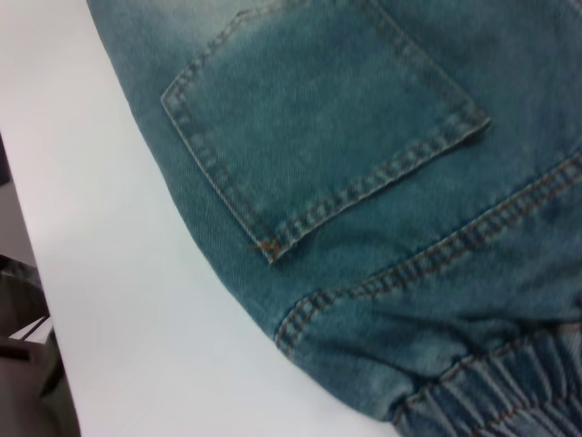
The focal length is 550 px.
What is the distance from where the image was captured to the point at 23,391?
63.6cm

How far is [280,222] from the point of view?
0.265 meters

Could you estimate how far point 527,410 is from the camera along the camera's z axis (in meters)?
0.224

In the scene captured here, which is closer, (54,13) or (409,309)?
(409,309)

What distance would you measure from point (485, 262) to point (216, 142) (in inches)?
5.74

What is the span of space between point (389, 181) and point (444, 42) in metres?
0.077

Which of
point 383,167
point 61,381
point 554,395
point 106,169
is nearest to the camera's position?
point 554,395

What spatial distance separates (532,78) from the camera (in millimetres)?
255

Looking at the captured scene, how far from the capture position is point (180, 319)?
270 mm

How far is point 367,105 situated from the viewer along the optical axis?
10.87 inches

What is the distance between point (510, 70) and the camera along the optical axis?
10.20 inches

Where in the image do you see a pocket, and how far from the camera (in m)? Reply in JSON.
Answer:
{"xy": [327, 118], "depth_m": 0.279}

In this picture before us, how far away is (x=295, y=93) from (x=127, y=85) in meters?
0.100

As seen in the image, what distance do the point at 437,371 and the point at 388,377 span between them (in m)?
0.021

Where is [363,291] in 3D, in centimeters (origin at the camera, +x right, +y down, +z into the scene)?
(2.9, 3.2, 24.5)

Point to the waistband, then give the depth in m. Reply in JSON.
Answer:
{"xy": [509, 391], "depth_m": 0.226}

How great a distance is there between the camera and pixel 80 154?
1.038ft

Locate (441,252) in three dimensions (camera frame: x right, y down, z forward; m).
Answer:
(0.063, 0.014, 0.243)

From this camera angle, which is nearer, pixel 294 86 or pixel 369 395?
pixel 369 395
